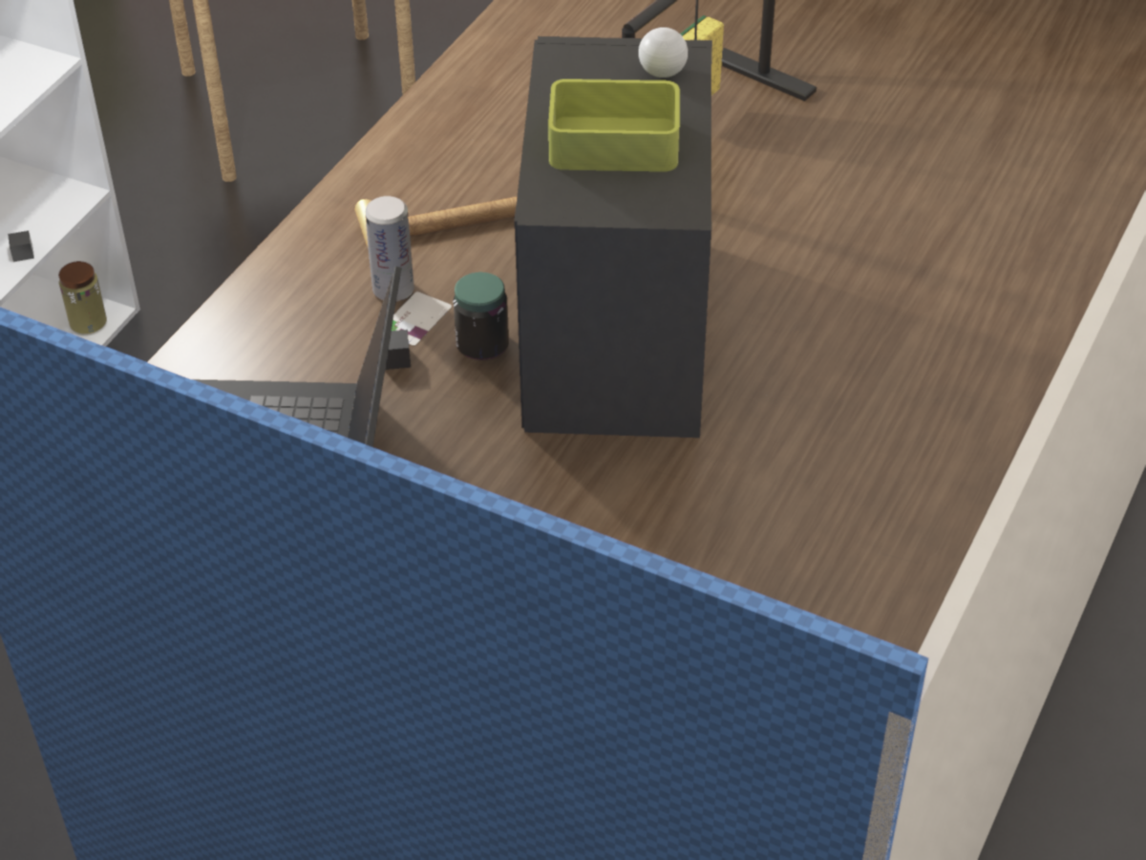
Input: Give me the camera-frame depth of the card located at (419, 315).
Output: The distance between the lens and the card located at (419, 315) is 2.49 meters.
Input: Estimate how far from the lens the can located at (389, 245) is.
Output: Along the camera's viewing axis, the can located at (389, 245) is 2.44 meters out.
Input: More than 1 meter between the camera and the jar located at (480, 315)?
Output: yep
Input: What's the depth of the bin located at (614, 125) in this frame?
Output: The camera is separated from the bin located at (614, 125) by 2.24 meters.
